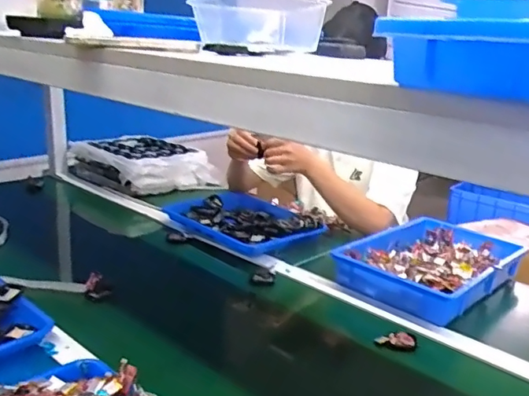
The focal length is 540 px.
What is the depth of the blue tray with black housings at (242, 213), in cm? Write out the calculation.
Edges: (164, 209), (325, 229)
Real size ≈ 37.3 cm
Size in pixels = √((325 - 164)² + (229 - 209)²) = 162 px
Depth = focal length × real size / size in pixels = 540 × 37.3 / 162 = 124.3 cm
